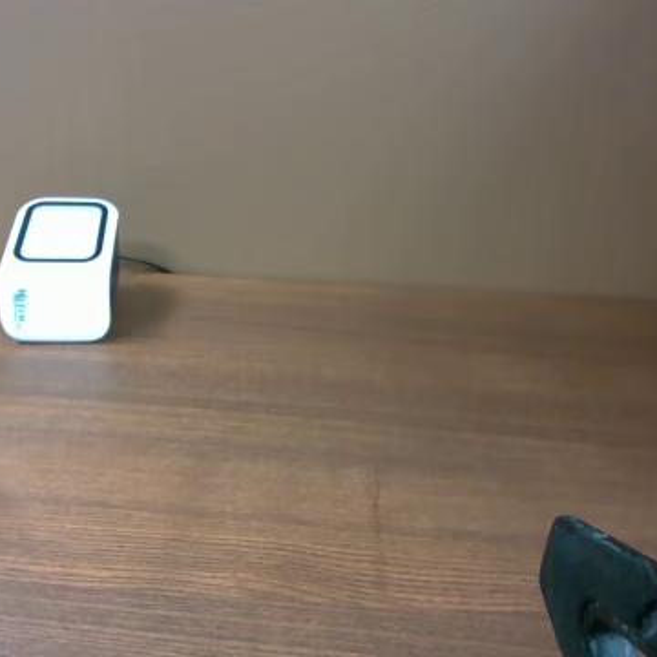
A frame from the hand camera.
Seen from the camera, the white scanner lies at a depth of 47.9 centimeters.
Taken left-right from the claw, the white scanner is located 16.5 centimeters left.
